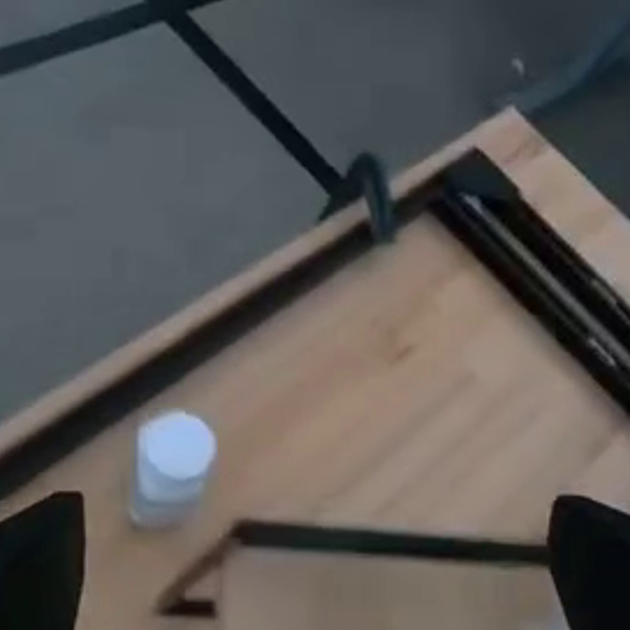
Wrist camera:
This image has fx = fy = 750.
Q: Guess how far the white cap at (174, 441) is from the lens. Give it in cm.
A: 40.7 cm
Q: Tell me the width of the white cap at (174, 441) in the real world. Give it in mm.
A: 41 mm
